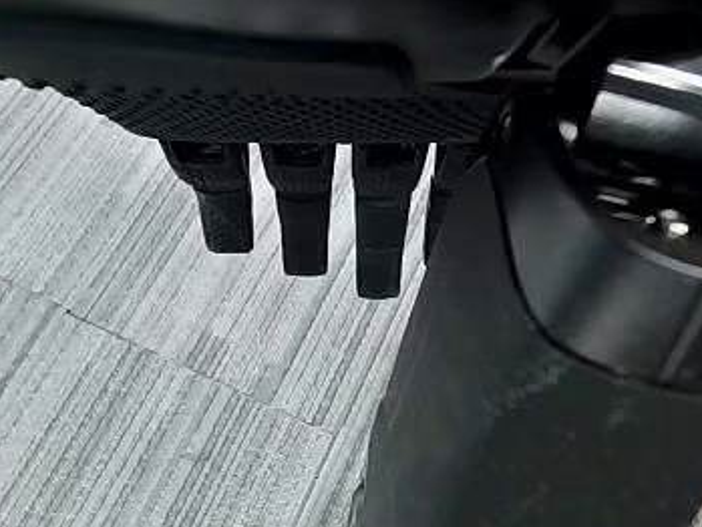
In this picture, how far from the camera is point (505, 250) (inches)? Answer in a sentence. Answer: The depth at point (505, 250) is 2.3 inches.
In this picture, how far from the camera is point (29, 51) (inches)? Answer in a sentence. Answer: The depth at point (29, 51) is 2.3 inches.
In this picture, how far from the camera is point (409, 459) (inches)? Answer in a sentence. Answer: The depth at point (409, 459) is 2.8 inches.
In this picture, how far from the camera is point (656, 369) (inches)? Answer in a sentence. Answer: The depth at point (656, 369) is 2.1 inches.
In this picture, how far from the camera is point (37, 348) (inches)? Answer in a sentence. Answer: The depth at point (37, 348) is 22.7 inches.
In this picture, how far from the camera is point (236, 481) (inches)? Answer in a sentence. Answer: The depth at point (236, 481) is 21.6 inches.
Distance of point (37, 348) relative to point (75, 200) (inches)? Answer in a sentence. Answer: The real-world distance between point (75, 200) and point (37, 348) is approximately 6.0 inches.
